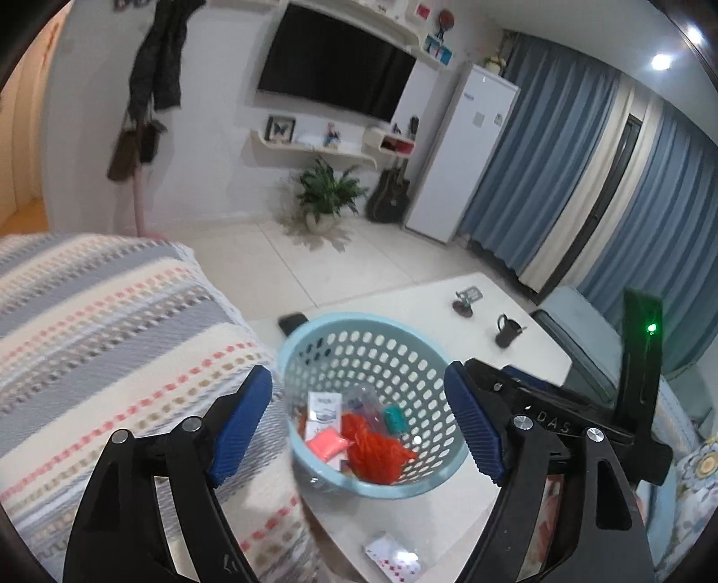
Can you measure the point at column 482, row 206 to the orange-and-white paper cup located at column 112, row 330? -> I can't tell, because I don't see any orange-and-white paper cup.
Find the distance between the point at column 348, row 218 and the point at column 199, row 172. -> roughly 4.2 ft
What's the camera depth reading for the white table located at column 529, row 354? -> That's 3.1 ft.
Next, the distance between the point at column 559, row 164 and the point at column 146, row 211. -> They're about 10.2 ft apart.
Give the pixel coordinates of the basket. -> column 372, row 403
